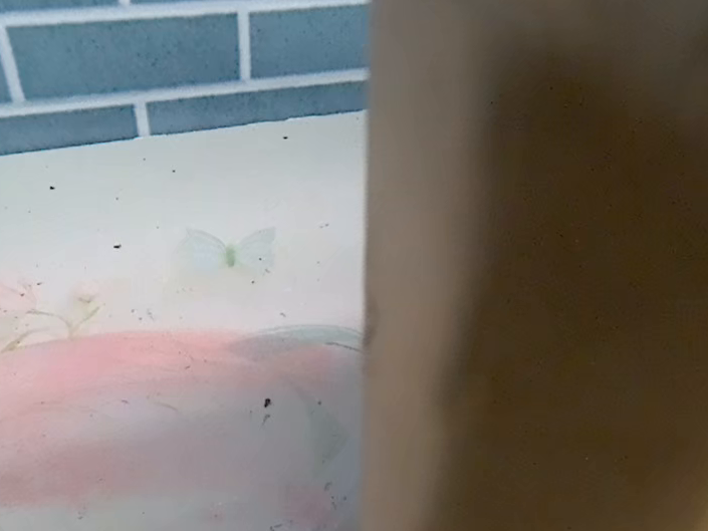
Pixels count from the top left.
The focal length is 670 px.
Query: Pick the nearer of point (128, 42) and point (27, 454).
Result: Point (27, 454).
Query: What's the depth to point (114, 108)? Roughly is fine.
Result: Roughly 42 cm.
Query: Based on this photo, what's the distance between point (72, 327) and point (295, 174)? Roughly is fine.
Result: Roughly 14 cm.
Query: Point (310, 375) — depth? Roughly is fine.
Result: Roughly 25 cm.
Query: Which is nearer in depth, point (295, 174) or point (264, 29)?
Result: Point (295, 174).
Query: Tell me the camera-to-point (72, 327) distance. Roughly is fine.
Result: Roughly 26 cm.
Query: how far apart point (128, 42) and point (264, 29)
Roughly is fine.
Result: Roughly 8 cm.
